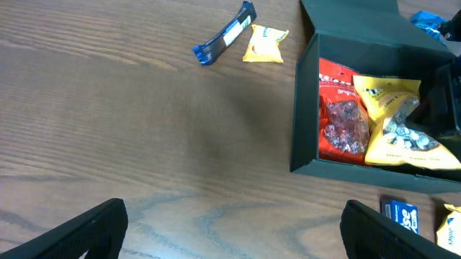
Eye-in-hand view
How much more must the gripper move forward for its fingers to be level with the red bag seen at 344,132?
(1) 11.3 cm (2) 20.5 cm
2

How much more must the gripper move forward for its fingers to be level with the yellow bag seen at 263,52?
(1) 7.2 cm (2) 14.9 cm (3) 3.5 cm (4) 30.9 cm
4

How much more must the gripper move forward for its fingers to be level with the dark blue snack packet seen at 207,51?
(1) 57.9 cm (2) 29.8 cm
2

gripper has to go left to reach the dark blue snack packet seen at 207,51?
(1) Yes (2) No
1

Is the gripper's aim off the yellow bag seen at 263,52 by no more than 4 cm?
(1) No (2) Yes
1

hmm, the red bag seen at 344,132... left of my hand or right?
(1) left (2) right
2

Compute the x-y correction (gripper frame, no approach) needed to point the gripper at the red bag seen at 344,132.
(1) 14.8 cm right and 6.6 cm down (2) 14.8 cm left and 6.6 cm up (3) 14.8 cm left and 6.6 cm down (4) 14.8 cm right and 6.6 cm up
1

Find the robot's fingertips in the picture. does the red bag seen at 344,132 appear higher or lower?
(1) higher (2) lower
1

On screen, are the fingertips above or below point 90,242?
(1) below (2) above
2

